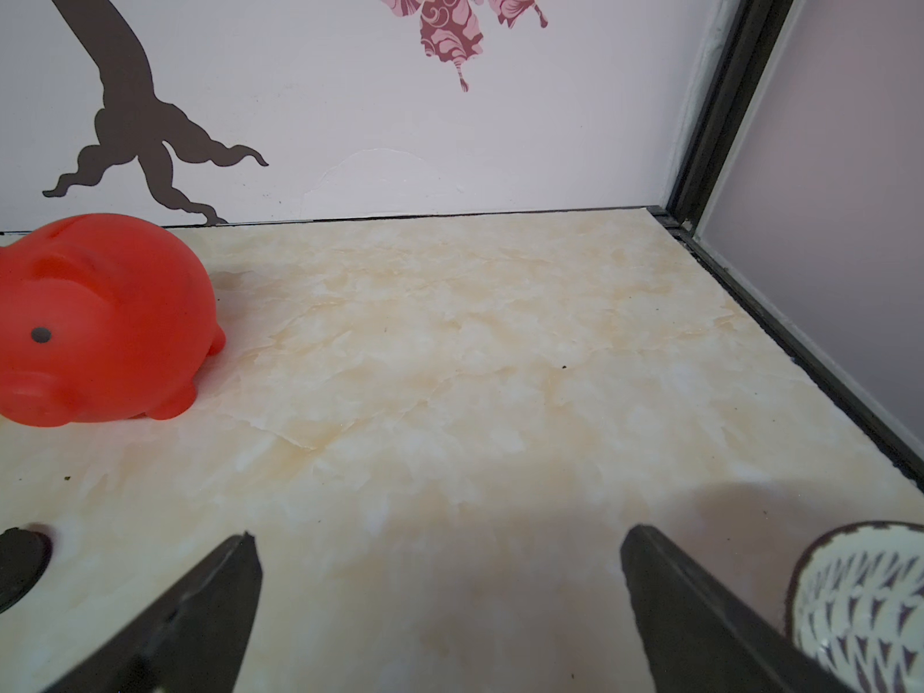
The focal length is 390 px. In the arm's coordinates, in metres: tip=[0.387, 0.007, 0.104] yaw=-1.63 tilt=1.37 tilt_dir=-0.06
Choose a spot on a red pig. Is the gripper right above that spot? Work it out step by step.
Red pig: at (82, 324)
Going straight down, the gripper lands at: (449, 676)
Gap right in the image ≈ -0.178 m
Gap up in the image ≈ 0.107 m
Image right, in the arm's axes = (cos(yaw), sin(yaw)) = (cos(-1.63), sin(-1.63)) = (-0.059, -0.998)
Image up, in the arm's axes = (-sin(yaw), cos(yaw)) = (0.998, -0.059)
Move = gap right * image right + gap up * image up = -0.178 * (-0.059, -0.998) + 0.107 * (0.998, -0.059) = (0.117, 0.171) m
New position = tip + move = (0.387, 0.007) + (0.117, 0.171) = (0.504, 0.178) m
Distance to move = sqrt(0.117^2 + 0.171^2) = 0.207 m
Lined up (within 0.02 m)? 0.207 >= 0.02, so no
